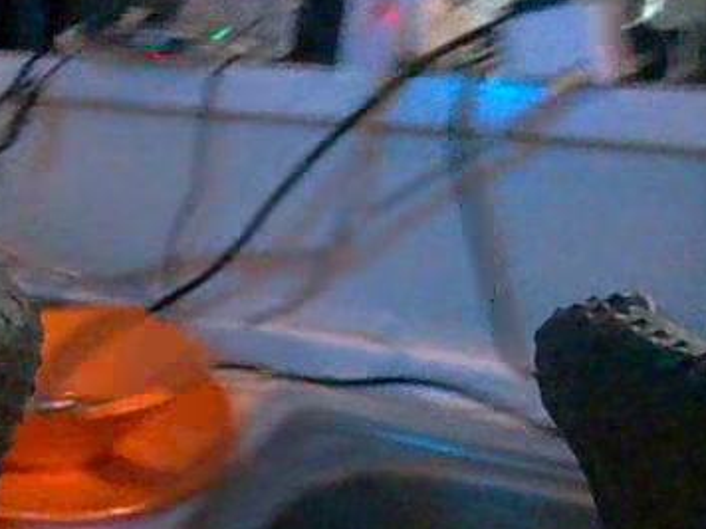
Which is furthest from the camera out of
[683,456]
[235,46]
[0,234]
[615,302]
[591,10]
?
[0,234]

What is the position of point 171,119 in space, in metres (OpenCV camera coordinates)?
(-0.137, -0.109, 0.588)

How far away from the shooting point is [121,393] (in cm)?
48.8

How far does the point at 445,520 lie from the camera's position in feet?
1.601

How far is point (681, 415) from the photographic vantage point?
0.266ft

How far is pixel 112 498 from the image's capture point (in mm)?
393

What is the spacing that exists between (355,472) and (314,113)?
0.240 m

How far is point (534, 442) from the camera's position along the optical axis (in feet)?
1.756

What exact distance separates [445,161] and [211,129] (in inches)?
6.75

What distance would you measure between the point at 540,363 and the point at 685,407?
0.100ft

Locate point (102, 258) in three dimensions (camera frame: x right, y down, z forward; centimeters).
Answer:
(-20.3, -0.4, 62.3)

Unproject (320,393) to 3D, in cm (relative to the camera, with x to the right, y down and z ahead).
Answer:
(-2.5, 9.1, 56.8)

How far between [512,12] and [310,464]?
30.5 centimetres

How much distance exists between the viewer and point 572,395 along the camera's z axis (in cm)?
10.1

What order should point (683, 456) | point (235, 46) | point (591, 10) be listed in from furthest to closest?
point (235, 46) > point (591, 10) > point (683, 456)

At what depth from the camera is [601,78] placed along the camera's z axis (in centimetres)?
48.6

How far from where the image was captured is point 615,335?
0.307 feet

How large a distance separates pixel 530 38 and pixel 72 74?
13.26 inches

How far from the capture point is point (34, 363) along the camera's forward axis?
0.094 metres

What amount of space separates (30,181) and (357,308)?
29.3 centimetres

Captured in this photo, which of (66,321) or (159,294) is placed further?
(159,294)

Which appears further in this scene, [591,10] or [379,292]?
[379,292]

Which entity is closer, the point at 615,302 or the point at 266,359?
the point at 615,302
